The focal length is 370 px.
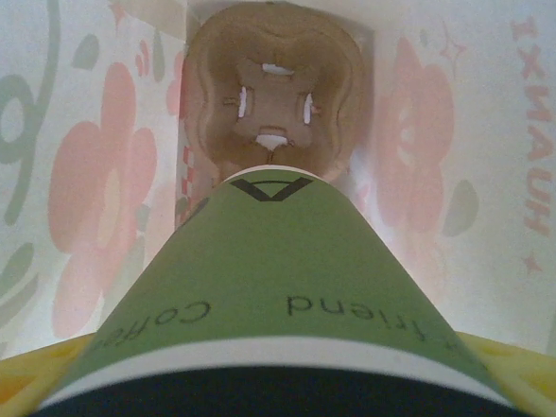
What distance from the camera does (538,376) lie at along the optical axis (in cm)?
6.3

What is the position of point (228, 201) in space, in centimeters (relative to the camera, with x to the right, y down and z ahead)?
(-1.4, -0.2, 10.1)

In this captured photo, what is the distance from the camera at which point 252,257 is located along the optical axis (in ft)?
0.24

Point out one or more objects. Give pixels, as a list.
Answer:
- pulp carrier (272, 87)

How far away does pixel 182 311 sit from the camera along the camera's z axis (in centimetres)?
6.2

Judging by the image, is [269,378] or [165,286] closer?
[269,378]

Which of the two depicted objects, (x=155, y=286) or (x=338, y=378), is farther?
(x=155, y=286)

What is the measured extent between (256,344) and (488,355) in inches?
1.85

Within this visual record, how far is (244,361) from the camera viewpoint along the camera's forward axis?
5.1 cm

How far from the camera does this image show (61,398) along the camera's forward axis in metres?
0.05

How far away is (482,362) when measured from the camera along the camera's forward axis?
0.216 feet

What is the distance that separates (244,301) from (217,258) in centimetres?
1.6

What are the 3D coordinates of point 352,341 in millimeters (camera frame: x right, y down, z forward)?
(11, 20, 55)

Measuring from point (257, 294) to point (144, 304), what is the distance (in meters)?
0.02

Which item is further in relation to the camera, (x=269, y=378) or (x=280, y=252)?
(x=280, y=252)

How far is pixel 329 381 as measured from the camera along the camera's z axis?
0.05m

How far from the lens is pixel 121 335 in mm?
61

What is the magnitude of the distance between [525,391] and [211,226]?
6.8 centimetres
